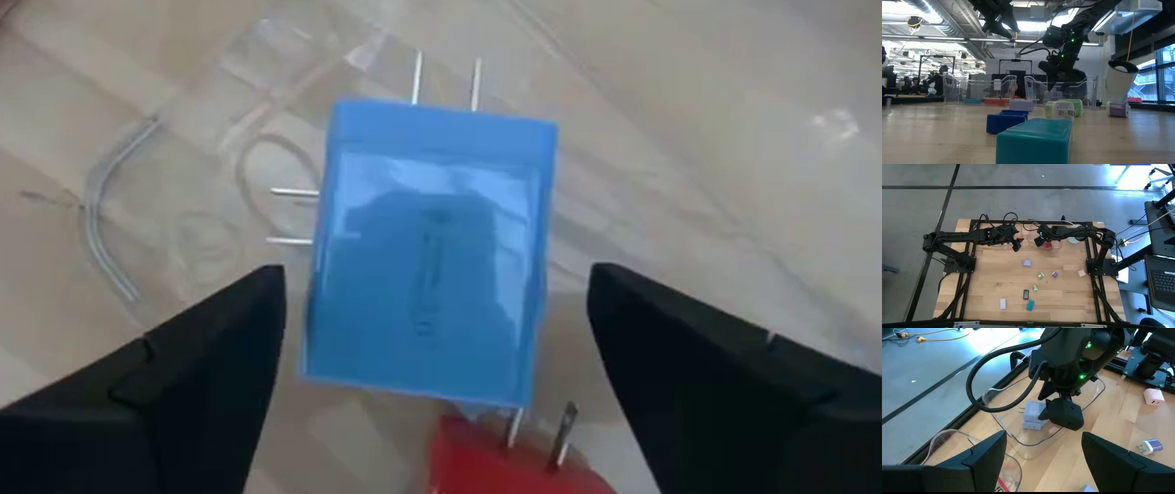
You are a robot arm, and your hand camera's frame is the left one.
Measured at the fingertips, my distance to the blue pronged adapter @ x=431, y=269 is 0.005 m.
